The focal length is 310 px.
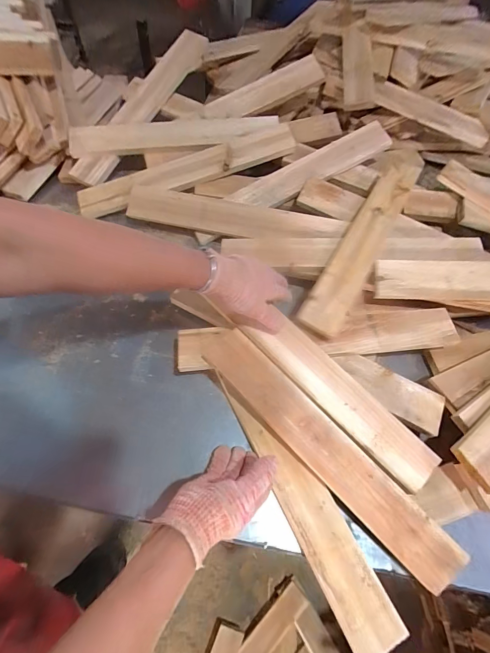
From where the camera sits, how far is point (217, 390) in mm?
528

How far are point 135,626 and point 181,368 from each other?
29.9 cm

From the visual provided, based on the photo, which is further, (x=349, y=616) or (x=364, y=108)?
(x=364, y=108)

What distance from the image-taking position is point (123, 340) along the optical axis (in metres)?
0.570

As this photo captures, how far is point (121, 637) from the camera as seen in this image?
265 mm

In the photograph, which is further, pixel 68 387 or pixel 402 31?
pixel 402 31

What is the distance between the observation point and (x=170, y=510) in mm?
346

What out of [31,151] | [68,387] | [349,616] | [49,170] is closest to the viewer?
[349,616]

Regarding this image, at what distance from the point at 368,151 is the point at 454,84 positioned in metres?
0.345

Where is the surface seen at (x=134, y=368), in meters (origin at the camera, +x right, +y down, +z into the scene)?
(-0.192, 0.074, 0.547)

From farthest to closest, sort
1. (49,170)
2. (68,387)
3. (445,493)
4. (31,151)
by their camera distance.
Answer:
(49,170)
(31,151)
(68,387)
(445,493)

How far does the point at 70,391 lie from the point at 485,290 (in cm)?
73.6

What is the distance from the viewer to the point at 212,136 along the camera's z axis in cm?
72.9

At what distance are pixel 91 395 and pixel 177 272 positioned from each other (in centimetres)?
28.9

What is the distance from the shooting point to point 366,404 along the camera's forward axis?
475 millimetres

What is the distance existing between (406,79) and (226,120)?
1.627 feet

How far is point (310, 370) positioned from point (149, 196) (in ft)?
1.642

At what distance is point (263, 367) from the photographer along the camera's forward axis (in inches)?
19.00

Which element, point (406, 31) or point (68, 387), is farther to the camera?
point (406, 31)

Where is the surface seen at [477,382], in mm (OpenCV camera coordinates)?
(387, 93, 521)

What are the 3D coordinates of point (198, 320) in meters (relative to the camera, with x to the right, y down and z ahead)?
(-0.090, -0.011, 0.597)

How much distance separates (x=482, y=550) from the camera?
0.461 meters

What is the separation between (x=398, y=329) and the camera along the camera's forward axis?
54.4 centimetres
